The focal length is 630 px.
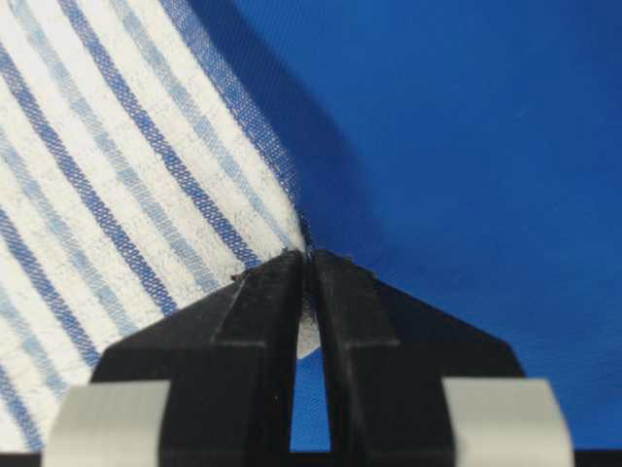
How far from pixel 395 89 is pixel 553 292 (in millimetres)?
67

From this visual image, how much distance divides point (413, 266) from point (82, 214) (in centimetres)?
9.0

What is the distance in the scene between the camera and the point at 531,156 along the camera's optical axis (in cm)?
16.2

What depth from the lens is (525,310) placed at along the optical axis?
0.552 ft

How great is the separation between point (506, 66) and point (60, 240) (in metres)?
0.125

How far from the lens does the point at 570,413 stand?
0.574 ft

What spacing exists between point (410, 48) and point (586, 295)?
0.079 metres

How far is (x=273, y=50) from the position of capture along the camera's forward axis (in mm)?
157

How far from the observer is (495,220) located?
0.542 ft

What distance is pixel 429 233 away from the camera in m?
0.167

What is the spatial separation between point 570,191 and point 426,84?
4.6 cm

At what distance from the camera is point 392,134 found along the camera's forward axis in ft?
0.533

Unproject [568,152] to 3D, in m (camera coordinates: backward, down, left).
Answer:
(-0.162, -0.024, -0.066)

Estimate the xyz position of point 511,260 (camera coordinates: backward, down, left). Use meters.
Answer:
(-0.167, 0.004, -0.053)

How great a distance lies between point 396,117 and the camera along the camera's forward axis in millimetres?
162

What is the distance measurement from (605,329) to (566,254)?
23mm

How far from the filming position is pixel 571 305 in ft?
0.550

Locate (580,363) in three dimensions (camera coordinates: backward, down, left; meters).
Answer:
(-0.170, 0.032, -0.072)
